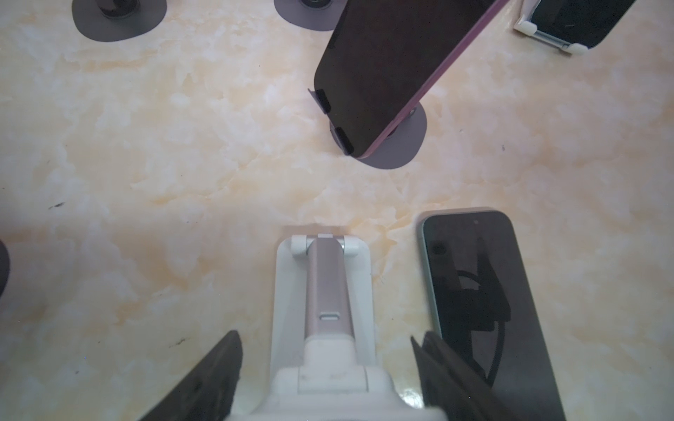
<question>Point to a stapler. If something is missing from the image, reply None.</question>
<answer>None</answer>
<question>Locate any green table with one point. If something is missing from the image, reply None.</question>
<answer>None</answer>
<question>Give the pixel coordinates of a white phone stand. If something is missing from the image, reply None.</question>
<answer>(x=325, y=281)</answer>
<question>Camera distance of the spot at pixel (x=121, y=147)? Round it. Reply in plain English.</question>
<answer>Looks like 19 cm.</answer>
